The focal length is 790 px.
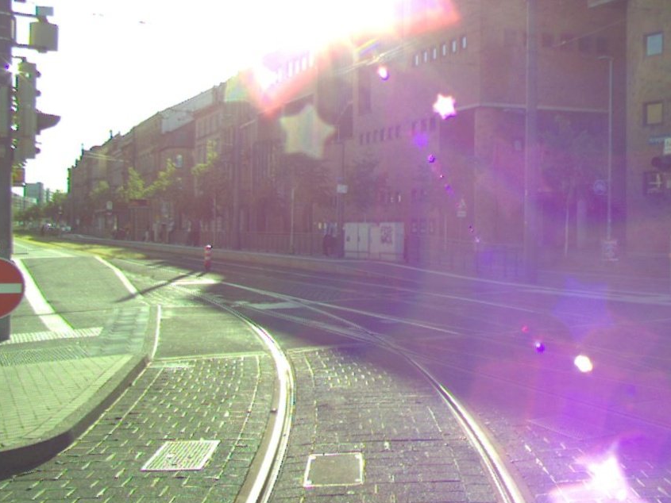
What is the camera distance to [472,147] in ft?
163

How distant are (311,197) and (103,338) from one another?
5037cm

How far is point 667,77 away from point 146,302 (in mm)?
29105

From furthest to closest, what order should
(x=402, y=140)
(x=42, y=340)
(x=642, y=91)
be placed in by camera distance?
(x=402, y=140), (x=642, y=91), (x=42, y=340)

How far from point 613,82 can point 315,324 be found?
129 feet

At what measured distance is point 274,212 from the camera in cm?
7081

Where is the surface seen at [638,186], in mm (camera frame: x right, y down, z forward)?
(14901, -3061, 37272)

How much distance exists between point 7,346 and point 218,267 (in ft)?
65.8

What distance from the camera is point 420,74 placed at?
51.1 m

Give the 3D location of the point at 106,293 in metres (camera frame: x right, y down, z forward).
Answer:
(-4.84, 0.85, 18.22)

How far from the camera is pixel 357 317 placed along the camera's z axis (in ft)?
43.0

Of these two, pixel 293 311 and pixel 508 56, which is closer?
pixel 293 311

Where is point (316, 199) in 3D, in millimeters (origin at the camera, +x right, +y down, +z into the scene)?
(-1253, -3874, 60766)

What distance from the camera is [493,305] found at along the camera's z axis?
14891mm

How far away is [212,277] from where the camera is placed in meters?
24.7

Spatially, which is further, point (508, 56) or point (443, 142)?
point (443, 142)

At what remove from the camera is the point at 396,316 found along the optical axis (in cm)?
1348

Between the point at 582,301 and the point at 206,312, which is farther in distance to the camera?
the point at 582,301

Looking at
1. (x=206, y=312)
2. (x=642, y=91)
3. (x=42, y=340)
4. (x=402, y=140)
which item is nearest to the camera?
(x=42, y=340)

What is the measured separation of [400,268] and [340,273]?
1.94 metres

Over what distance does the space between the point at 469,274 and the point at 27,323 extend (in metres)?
13.4

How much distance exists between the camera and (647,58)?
3645 cm

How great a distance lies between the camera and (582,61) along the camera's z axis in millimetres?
45427
